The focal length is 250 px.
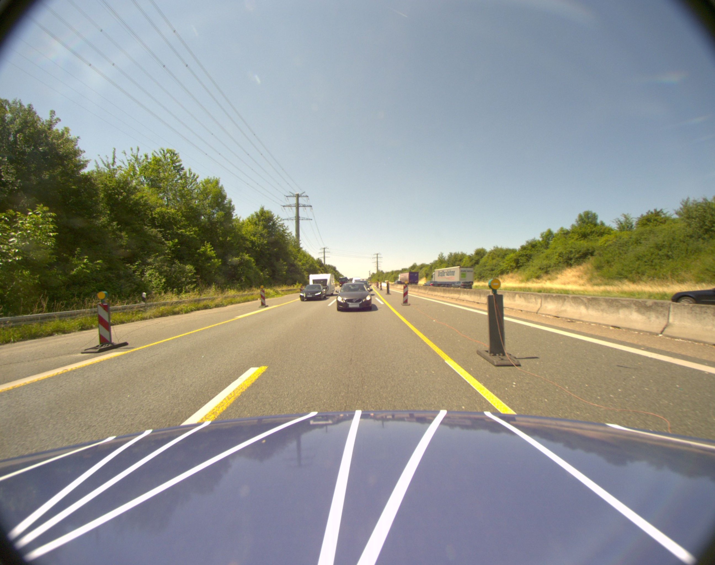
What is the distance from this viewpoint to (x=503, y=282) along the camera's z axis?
157ft

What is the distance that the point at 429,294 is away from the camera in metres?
25.0

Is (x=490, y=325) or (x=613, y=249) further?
(x=613, y=249)

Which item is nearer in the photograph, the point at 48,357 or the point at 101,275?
the point at 48,357

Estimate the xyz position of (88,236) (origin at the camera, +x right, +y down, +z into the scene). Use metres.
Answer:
(-15.71, -2.86, 14.58)

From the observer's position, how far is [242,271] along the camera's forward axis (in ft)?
95.8

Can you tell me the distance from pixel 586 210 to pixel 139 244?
6522 centimetres

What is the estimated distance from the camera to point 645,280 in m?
24.3

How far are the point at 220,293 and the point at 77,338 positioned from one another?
12.6 m

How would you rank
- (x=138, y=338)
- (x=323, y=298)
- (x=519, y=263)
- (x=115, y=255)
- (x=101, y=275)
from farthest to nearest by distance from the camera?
1. (x=519, y=263)
2. (x=323, y=298)
3. (x=115, y=255)
4. (x=101, y=275)
5. (x=138, y=338)

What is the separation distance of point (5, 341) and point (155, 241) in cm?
1525

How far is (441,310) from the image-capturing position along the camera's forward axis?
12632 millimetres

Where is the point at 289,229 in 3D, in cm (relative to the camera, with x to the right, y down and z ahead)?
(-1470, -1175, 5295)

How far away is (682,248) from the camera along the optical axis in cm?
2374

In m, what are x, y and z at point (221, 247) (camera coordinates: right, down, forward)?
(-16.89, -4.62, 30.96)

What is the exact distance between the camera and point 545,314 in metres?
9.61

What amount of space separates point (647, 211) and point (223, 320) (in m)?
53.7

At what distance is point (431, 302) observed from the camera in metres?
17.0

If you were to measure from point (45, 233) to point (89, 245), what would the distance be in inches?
205

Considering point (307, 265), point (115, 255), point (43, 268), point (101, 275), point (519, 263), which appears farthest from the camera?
point (307, 265)

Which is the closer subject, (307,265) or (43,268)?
(43,268)

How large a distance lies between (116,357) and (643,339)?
13.1 meters

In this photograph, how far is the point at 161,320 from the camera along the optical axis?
1294 cm
